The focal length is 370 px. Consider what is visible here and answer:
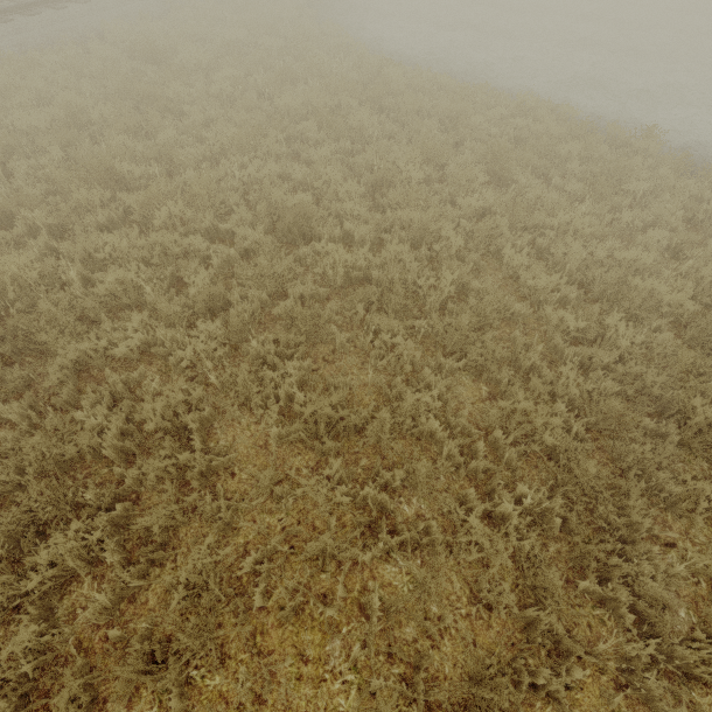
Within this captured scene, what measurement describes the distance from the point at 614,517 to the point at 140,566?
417cm

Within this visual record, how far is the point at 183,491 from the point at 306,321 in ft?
7.86

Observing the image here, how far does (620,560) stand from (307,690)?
115 inches

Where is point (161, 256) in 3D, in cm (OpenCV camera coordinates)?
(-283, -145, 542)

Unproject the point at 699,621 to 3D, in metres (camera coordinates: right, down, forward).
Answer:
(3.02, 2.33, 3.30)

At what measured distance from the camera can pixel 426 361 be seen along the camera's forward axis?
4.78m

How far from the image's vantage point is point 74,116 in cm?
796

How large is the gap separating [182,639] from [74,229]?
6483mm

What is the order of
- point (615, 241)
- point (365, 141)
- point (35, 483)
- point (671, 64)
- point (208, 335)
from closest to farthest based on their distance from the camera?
point (35, 483) → point (208, 335) → point (615, 241) → point (365, 141) → point (671, 64)

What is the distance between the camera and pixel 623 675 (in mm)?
2807

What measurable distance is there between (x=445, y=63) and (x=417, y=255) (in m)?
11.0

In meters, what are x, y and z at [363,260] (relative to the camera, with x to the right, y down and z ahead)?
(0.11, -1.37, 5.38)

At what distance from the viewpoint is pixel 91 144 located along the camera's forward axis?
756 centimetres

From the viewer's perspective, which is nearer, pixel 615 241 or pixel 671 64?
pixel 615 241

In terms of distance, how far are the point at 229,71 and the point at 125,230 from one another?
255 inches

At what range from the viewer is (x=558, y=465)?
3.85 m

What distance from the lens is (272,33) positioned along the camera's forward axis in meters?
12.2

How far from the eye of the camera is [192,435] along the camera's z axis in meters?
3.81

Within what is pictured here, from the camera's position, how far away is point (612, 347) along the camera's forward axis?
4.83 m

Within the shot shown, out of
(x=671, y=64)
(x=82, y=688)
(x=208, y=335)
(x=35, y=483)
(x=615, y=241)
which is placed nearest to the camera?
(x=82, y=688)

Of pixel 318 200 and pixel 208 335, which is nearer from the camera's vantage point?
pixel 208 335

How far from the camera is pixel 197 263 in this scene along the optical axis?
5.47m

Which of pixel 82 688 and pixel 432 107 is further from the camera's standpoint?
pixel 432 107
